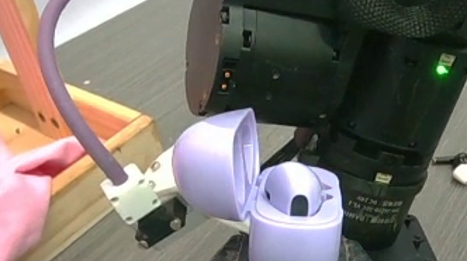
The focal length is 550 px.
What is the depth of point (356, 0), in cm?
19.5
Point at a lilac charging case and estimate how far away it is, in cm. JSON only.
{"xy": [290, 204], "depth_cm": 12.1}
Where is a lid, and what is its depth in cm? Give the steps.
Pixel: (215, 155)
Edge pixels: (216, 115), (216, 218)
Size in pixels = 218 - 115 = 103 px
Real size: about 2.4 cm
Distance from the camera = focal length * real size / size in pixels = 550 * 2.4 / 103 = 12.8 cm
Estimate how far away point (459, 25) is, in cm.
19.3
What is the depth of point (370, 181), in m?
0.244
